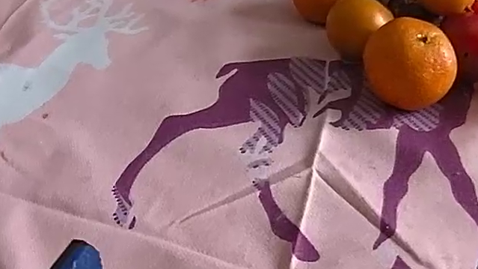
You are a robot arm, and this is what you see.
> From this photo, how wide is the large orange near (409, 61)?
~4.5 cm
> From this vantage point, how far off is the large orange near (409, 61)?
~20.9 cm
